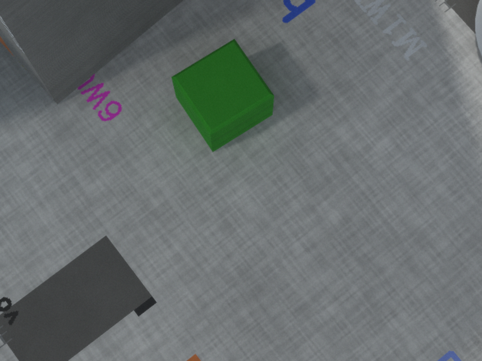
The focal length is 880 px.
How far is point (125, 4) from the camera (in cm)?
38.5
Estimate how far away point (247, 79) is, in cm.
38.6
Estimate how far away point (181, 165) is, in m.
0.407
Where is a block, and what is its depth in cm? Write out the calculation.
Pixel: (224, 95)
Edges: (201, 59), (246, 130)
Apparent size = √((246 − 201)² + (130 − 59)²) = 84 px
Actual size ≈ 4.0 cm
Distance from the camera = focal length × actual size ÷ apparent size = 880 × 4.0 ÷ 84 = 41.9 cm
